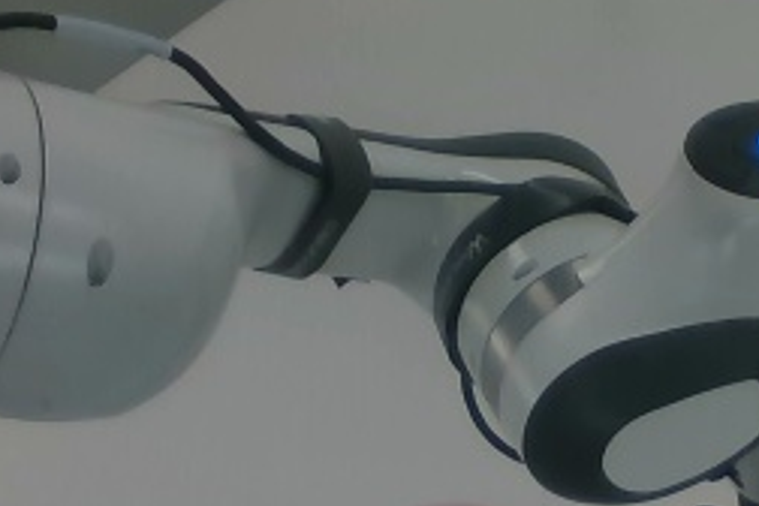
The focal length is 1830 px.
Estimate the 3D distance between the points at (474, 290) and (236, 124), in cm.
12.3
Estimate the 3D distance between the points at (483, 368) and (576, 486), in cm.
6.1
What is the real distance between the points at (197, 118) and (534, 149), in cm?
17.5
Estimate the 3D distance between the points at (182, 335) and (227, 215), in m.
0.044
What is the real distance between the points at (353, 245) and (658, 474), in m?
0.156
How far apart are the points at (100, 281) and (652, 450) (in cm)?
23.7
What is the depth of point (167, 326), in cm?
58.0
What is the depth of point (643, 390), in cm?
68.9
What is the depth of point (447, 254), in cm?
76.0
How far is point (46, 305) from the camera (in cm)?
55.2
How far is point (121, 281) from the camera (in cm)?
56.3
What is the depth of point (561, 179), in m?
0.763
